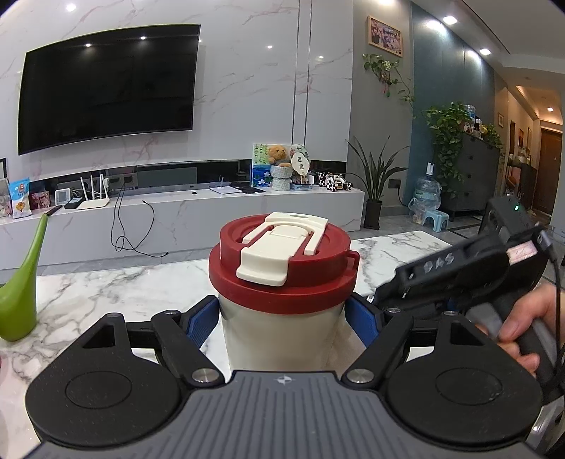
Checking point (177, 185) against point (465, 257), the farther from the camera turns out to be point (177, 185).
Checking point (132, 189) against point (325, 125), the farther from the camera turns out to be point (325, 125).
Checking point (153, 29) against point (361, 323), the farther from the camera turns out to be point (153, 29).
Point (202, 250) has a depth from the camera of 4.8 ft.
